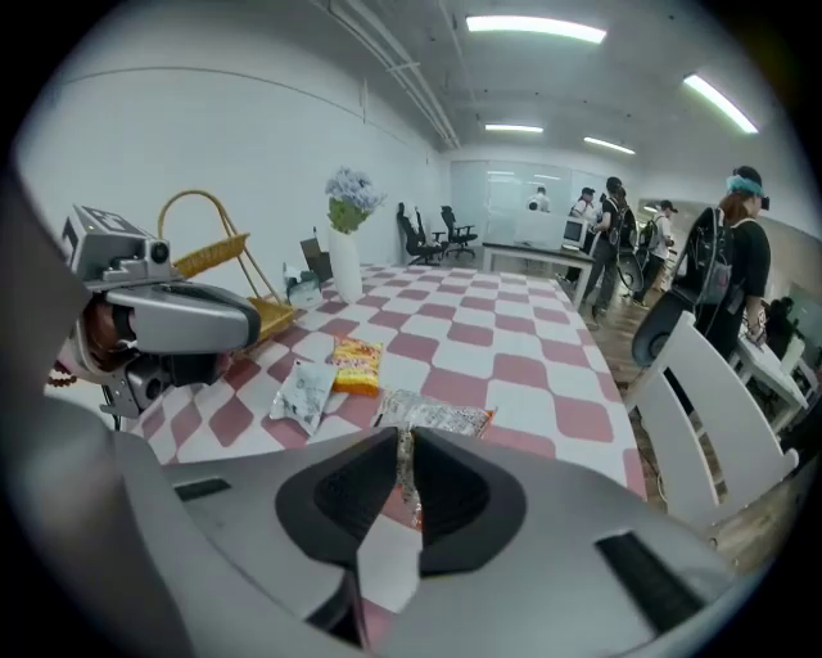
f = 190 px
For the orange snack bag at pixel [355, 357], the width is 6.3 centimeters.
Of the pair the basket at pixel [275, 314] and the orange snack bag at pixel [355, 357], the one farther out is the basket.
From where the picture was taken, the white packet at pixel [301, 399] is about 22.9 centimeters away.
